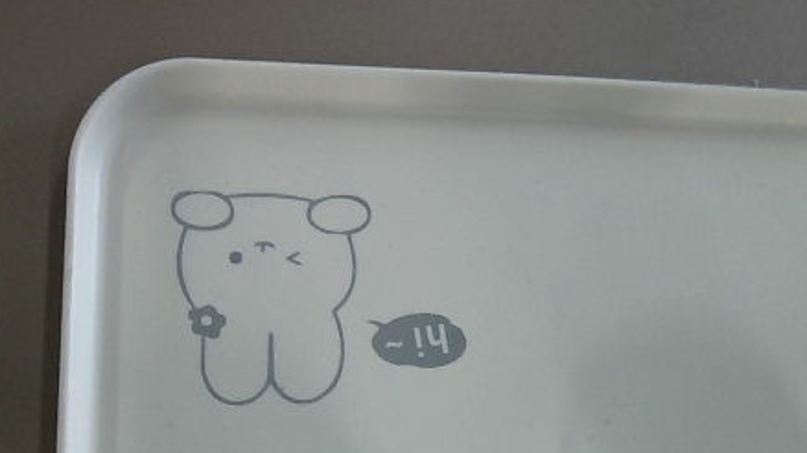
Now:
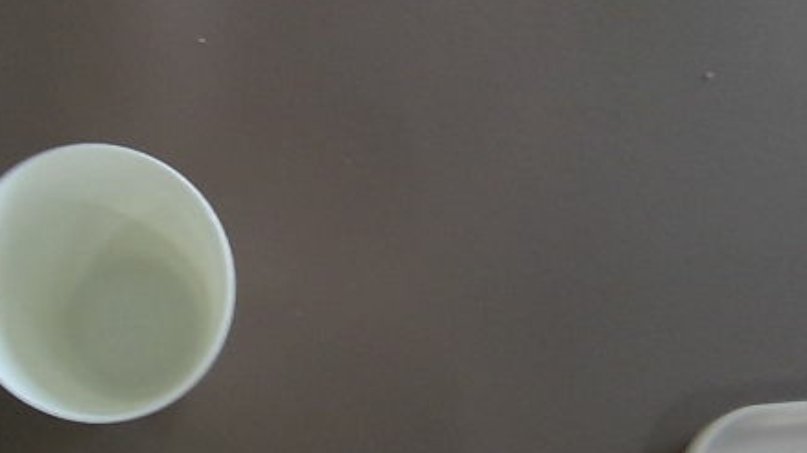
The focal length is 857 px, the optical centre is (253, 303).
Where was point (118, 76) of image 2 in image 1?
out of view
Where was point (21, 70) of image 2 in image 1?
out of view
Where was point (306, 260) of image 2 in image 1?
out of view
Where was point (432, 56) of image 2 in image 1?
out of view
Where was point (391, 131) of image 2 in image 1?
out of view
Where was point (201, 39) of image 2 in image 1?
out of view
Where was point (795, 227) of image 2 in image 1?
out of view
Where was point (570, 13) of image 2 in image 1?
out of view
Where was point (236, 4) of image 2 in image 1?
out of view
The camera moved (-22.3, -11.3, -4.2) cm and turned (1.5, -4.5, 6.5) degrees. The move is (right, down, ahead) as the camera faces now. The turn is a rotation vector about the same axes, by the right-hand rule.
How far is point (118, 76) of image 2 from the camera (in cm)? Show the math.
Same point in image 1: out of view, so can't triangulate
Depth by eye ~ 33.3 cm
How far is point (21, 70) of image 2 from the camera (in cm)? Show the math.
Same point in image 1: out of view, so can't triangulate
Depth by eye ~ 33.3 cm
